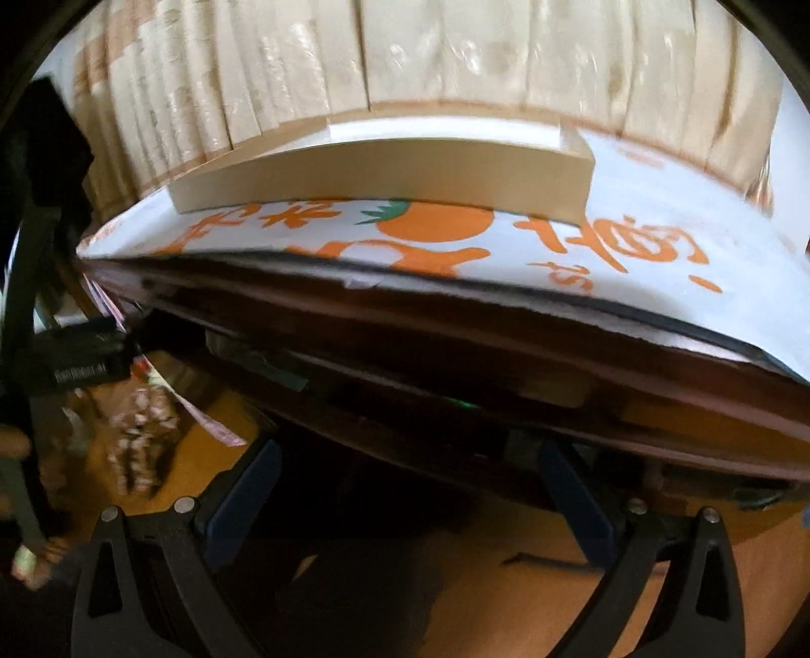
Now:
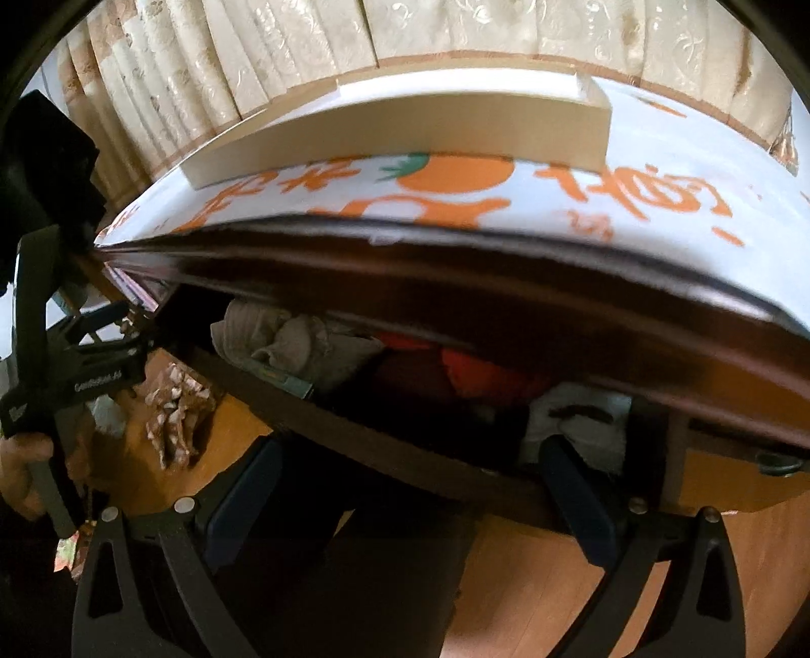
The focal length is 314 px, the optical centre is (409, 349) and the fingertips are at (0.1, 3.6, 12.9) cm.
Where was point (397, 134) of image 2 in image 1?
[382, 177]
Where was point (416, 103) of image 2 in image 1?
[403, 147]
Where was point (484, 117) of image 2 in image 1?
[469, 166]
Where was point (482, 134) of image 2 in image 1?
[465, 183]
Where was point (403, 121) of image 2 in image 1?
[389, 165]
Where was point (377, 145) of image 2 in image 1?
[361, 187]
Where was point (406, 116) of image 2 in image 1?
[393, 160]
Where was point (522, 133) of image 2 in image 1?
[505, 183]
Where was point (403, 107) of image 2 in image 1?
[390, 150]
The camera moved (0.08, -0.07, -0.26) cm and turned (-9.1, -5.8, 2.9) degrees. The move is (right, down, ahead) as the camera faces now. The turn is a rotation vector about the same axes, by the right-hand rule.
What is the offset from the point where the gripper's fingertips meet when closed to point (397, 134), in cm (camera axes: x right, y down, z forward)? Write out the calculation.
Match in image 1: (382, 177)
Lens distortion: too large to triangulate
Depth by eye ≈ 14.1 cm
Right of the camera ≈ -0.6 cm
Down from the camera ≈ -11.7 cm
From the fingertips = (right, down, depth) - fingertips = (-0.6, -11.7, 14.1) - (0.1, 3.6, 12.9) = (-0.7, -15.3, 1.2) cm
Is that point where the fingertips would close? no
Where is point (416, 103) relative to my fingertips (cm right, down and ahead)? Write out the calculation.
Match in image 1: (403, 147)
Lens distortion: too large to triangulate
Depth by eye ≈ 12.2 cm
Right of the camera ≈ 0.4 cm
Down from the camera ≈ -12.4 cm
From the fingertips = (right, down, depth) - fingertips = (0.4, -12.4, 12.2) - (0.1, 3.6, 12.9) = (0.3, -16.0, -0.7) cm
Is that point where the fingertips would close? no
